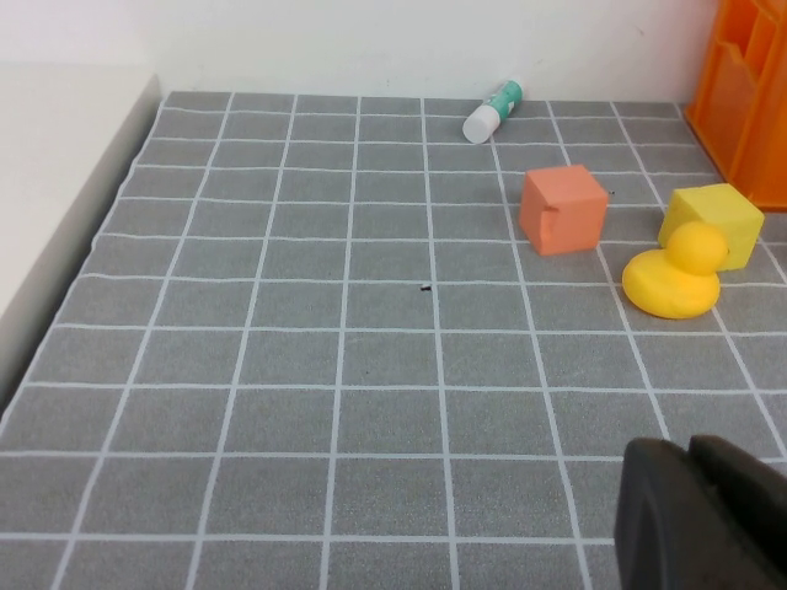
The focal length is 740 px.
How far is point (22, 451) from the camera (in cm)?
31.9
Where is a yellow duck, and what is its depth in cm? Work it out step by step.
Pixel: (673, 283)
Endpoints: (664, 249), (706, 311)
Span in the image = √((706 − 664)² + (311 − 249)²) = 75 px
True span ≈ 3.8 cm
Distance = focal length × true span / span in the image = 740 × 3.8 / 75 = 37.5 cm
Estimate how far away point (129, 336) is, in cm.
37.3
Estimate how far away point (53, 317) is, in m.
0.40
